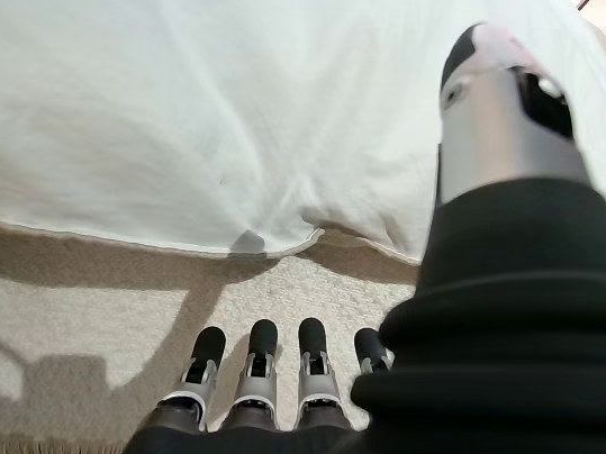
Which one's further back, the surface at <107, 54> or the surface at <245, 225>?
In this photo, of the surface at <107, 54> and the surface at <245, 225>, the more distant one is the surface at <245, 225>.
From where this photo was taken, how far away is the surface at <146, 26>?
Judging by eye, the surface at <146, 26> is 13.5cm from the camera.
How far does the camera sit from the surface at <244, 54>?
Judging by eye, the surface at <244, 54> is 15.1cm from the camera.
